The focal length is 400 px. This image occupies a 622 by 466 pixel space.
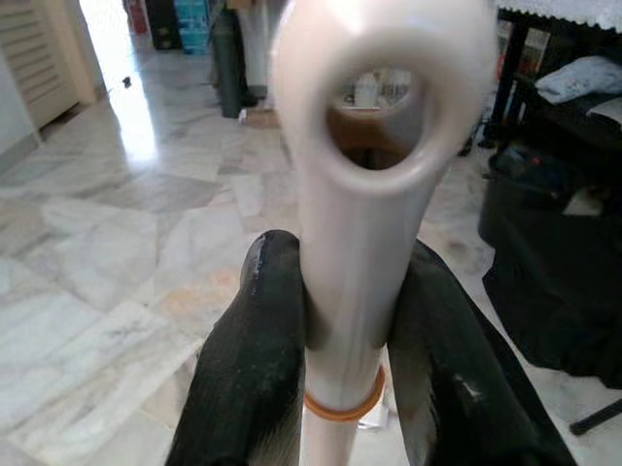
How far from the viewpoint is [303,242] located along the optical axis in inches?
2.94

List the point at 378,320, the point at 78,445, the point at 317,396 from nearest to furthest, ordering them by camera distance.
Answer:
the point at 378,320 → the point at 317,396 → the point at 78,445

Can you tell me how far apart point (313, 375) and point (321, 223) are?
0.160 feet

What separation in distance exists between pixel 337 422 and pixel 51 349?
3.818 feet

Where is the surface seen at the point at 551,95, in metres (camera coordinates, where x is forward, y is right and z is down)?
(1.328, 0.790, -0.458)

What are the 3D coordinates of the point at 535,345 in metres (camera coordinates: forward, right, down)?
(0.969, 0.536, 0.275)

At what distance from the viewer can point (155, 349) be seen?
102.4 centimetres

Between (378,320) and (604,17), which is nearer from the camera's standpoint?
(378,320)

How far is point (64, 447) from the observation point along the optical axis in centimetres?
83.4

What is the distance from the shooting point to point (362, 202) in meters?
0.061

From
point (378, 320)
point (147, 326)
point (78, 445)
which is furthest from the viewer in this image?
point (147, 326)

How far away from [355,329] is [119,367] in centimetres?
107.5

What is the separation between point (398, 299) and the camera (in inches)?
3.23

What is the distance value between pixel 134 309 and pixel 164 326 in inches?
4.95

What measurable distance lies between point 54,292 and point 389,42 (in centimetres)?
140.0

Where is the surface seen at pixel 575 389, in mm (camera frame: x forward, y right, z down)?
(935, 612, 370)

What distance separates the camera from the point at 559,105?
1.326 m

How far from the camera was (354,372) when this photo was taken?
9.5 cm

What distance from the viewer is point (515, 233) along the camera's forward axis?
102.5cm

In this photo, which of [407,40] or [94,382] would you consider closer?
[407,40]

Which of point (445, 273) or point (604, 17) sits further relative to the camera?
point (604, 17)

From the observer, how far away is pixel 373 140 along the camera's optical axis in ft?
0.209

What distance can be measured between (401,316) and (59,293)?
1366 mm
